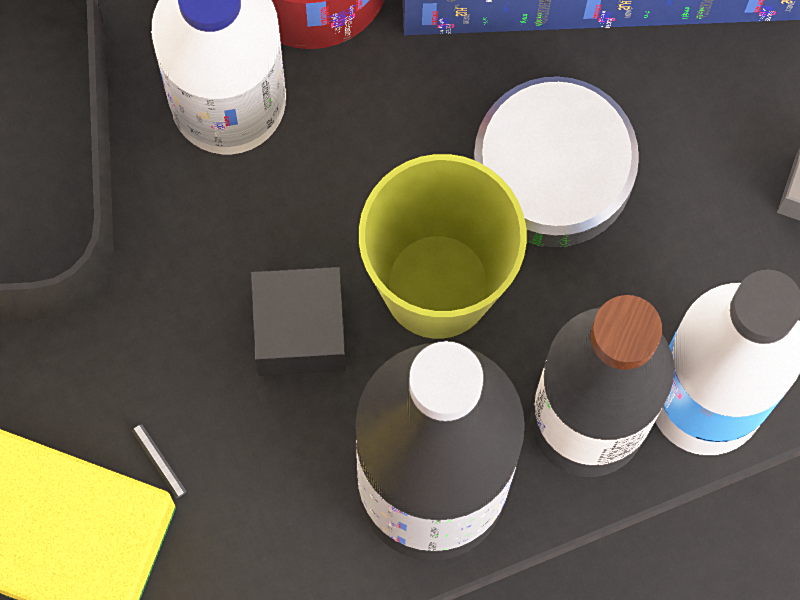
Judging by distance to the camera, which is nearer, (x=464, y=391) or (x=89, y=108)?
(x=464, y=391)

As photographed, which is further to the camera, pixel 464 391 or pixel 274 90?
pixel 274 90

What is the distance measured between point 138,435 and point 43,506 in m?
0.069

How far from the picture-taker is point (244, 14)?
133.1cm

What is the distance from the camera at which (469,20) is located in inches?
57.64

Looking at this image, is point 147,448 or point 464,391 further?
point 147,448

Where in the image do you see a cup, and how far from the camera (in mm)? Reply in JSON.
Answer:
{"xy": [441, 242], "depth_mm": 1457}

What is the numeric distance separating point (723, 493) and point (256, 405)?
94.4 cm

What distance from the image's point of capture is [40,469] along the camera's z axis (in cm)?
139.4

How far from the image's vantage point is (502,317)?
145.2 centimetres

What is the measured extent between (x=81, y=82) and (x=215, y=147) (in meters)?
0.082

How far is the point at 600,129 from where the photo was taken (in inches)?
56.63

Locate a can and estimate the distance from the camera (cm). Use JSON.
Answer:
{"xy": [561, 157], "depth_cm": 143.5}

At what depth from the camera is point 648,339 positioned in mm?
1215

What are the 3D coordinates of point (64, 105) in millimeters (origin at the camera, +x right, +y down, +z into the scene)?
(-177, -103, 1472)

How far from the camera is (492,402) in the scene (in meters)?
1.217

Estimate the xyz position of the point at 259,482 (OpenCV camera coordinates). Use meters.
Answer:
(-0.072, 0.094, 1.433)

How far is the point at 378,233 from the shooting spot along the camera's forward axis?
139.0 centimetres

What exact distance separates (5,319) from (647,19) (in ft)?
1.223
